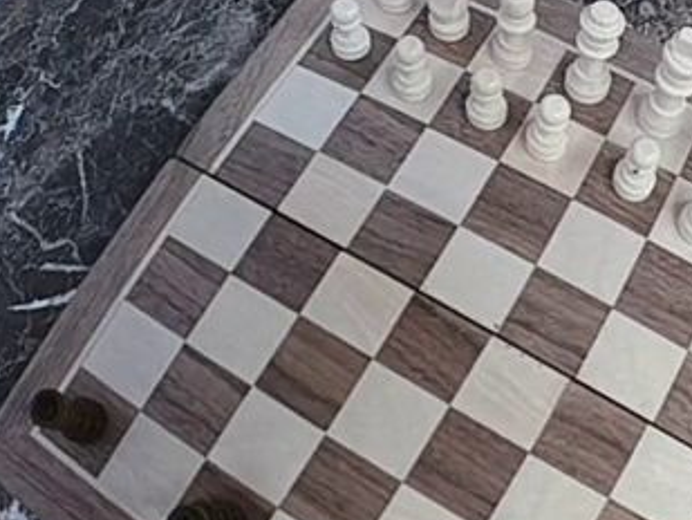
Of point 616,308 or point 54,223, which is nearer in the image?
point 616,308

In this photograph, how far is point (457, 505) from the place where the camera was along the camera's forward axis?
239 millimetres

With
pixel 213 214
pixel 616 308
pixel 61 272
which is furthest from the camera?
pixel 61 272

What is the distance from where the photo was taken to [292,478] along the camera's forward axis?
25.0cm

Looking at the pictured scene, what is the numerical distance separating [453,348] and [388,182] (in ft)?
0.219

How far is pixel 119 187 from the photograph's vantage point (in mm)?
329

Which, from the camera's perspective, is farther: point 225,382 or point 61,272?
point 61,272

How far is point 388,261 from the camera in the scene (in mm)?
271

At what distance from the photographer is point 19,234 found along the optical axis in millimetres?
329

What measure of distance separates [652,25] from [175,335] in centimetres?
24.6

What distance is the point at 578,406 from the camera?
24.4 centimetres

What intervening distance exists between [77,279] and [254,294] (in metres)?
0.092

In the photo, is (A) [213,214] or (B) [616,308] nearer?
(B) [616,308]

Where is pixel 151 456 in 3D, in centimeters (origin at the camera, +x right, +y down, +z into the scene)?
(-6.9, 6.9, 26.0)

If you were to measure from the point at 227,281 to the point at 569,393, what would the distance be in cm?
12.7

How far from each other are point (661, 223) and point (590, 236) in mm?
28

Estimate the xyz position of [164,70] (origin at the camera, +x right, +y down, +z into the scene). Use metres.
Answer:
(-0.085, -0.089, 0.348)

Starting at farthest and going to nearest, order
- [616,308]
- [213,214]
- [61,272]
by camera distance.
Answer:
[61,272], [213,214], [616,308]

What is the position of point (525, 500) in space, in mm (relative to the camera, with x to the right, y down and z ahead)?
(58, 78, 236)

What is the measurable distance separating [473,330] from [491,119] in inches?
3.14

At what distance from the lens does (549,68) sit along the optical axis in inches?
11.45

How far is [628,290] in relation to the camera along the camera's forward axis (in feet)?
0.838

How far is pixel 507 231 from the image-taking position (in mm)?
269
